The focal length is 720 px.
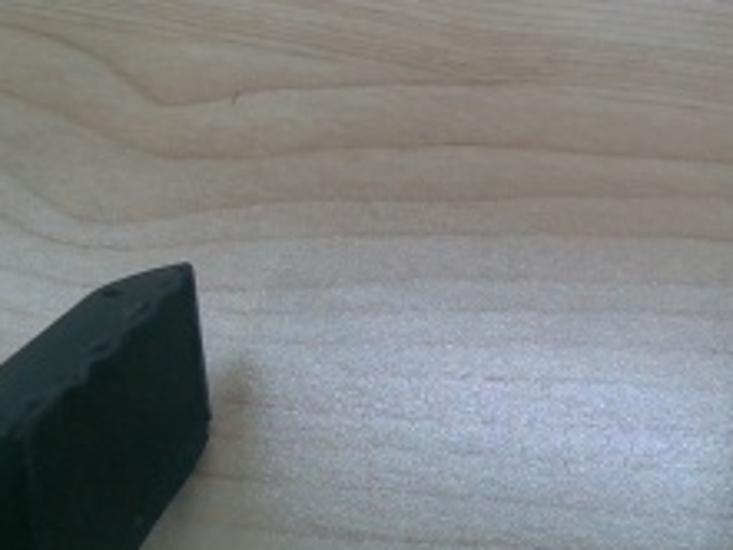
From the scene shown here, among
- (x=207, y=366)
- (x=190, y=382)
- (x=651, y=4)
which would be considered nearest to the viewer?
(x=190, y=382)

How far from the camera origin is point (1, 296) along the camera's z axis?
11.7 cm

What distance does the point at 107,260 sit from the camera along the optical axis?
0.118m

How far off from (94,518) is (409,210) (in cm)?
6.5

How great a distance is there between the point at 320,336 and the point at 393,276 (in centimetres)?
1.4

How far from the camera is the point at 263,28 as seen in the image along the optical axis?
13.7 centimetres

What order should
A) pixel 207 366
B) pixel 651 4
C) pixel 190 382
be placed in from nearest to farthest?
1. pixel 190 382
2. pixel 207 366
3. pixel 651 4

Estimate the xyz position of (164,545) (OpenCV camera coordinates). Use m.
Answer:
(-0.026, 0.035, 0.098)

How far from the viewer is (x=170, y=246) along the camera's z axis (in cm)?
11.8

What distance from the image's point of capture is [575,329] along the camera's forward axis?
10.4 centimetres

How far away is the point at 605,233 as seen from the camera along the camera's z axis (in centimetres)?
11.0

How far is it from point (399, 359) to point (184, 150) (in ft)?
0.174

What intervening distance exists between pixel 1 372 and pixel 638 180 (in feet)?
0.304

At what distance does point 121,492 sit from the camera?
74mm

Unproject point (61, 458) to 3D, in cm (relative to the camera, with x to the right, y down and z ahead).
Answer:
(-2.6, 1.6, 6.5)

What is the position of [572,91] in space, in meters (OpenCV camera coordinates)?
(0.036, -0.033, 0.123)

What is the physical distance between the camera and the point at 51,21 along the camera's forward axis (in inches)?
5.62

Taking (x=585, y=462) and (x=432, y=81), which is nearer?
(x=585, y=462)

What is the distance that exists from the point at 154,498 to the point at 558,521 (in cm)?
5.0

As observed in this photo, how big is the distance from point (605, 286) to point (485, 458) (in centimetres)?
3.2

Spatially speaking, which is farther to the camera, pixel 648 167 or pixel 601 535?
pixel 648 167

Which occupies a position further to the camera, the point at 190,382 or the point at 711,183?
the point at 711,183

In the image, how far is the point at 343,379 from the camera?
10.5 centimetres
